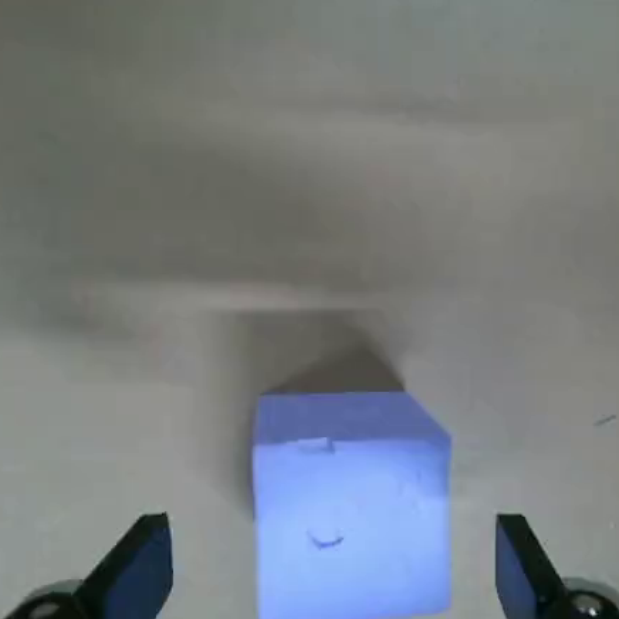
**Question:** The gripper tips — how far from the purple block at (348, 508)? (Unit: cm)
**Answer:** around 0.5 cm

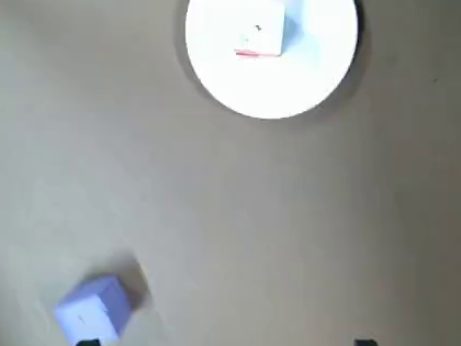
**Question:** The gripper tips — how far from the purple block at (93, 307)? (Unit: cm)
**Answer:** around 38.4 cm

